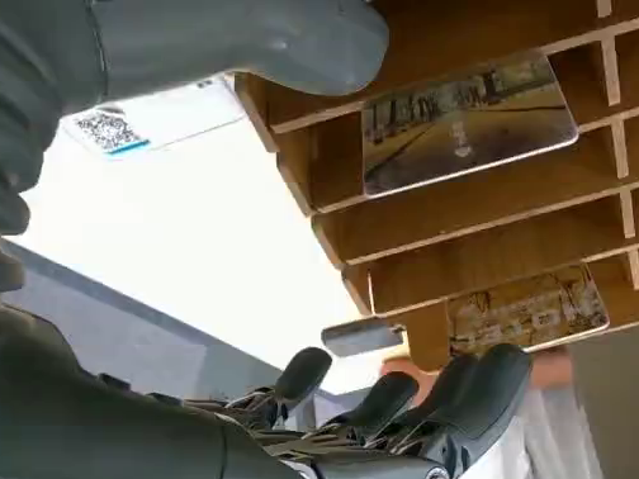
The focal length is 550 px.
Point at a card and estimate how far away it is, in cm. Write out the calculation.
Pixel: (454, 127)
Edge pixels: (364, 152), (563, 96)
Apparent span = √((563 − 364)² + (152 − 96)²) = 207 px
True span ≈ 5.3 cm
Distance = focal length × true span ÷ apparent span = 550 × 5.3 ÷ 207 = 14.1 cm
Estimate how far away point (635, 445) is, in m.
0.335
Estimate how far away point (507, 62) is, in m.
0.149
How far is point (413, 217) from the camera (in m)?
0.195
